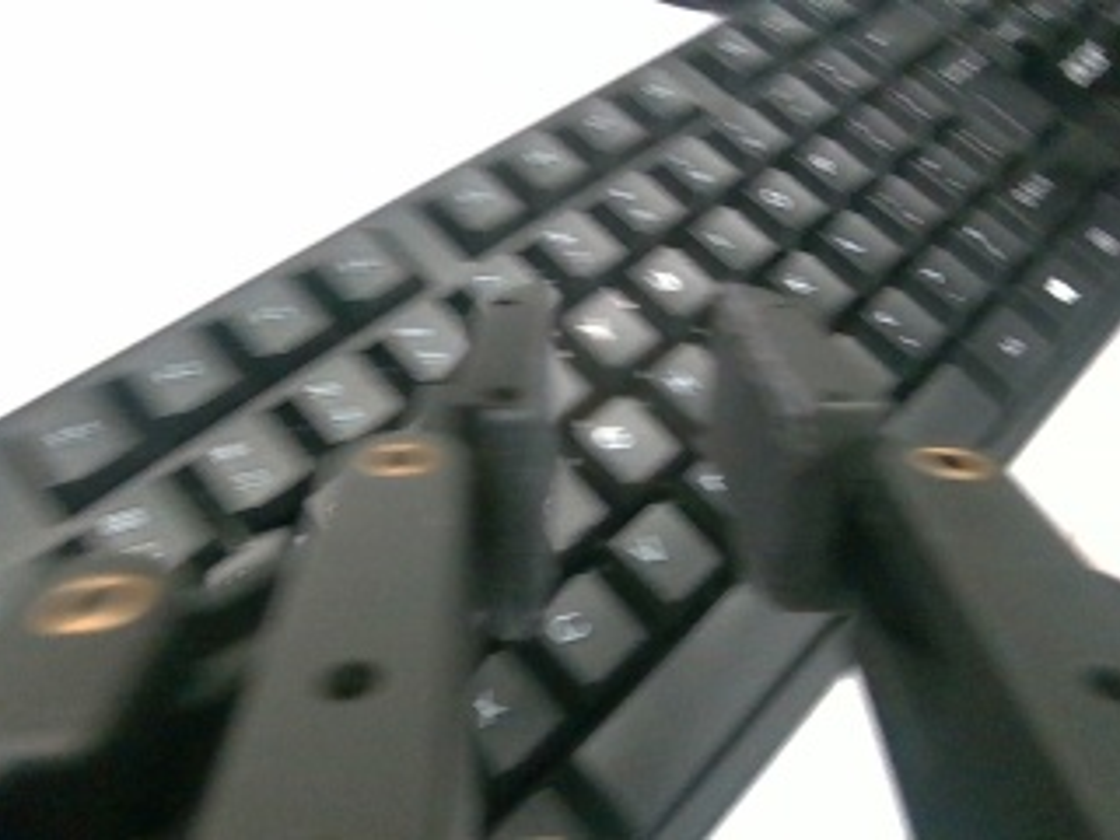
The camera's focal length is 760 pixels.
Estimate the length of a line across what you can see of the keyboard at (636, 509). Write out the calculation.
Actual span ≈ 12.5 cm
Opposite edges: (451, 173), (768, 746)
Span in pixels = sqrt((768 - 451)^2 + (746 - 173)^2) = 655 px
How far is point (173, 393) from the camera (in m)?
0.130
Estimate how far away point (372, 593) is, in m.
0.057
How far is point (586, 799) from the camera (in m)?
0.112
